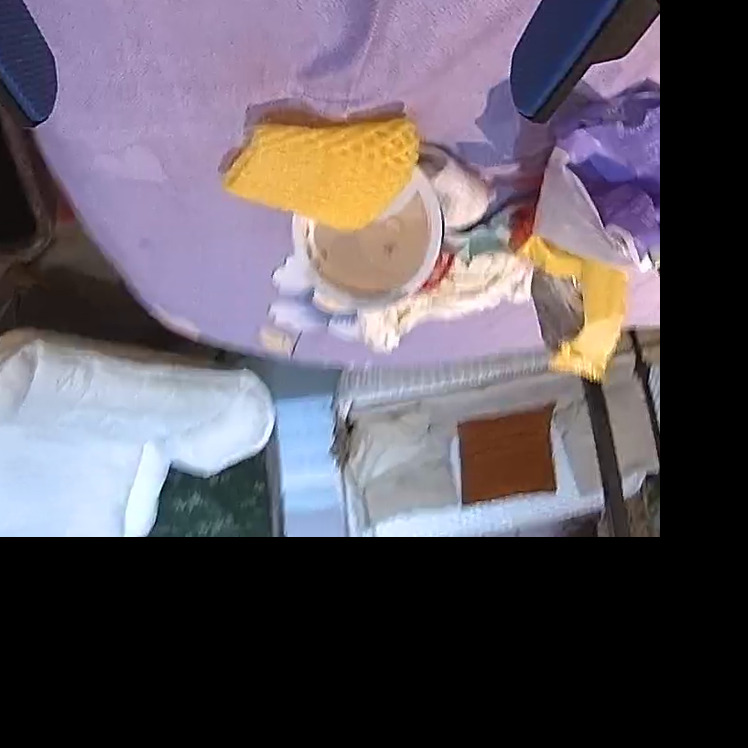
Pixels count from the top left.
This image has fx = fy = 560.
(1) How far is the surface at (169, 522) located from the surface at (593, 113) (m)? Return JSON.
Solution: {"answer_m": 2.25}
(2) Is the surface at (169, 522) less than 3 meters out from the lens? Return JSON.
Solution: {"answer": true}
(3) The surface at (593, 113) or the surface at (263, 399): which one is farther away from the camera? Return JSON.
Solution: {"answer": "surface at (263, 399)"}
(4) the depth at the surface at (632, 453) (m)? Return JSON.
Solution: {"answer_m": 1.72}
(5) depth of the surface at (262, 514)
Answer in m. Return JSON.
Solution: {"answer_m": 2.12}
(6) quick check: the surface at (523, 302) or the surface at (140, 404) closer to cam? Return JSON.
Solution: {"answer": "surface at (523, 302)"}
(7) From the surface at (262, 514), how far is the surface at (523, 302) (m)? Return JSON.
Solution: {"answer_m": 1.93}
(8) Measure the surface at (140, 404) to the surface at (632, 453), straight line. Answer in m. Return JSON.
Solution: {"answer_m": 1.64}
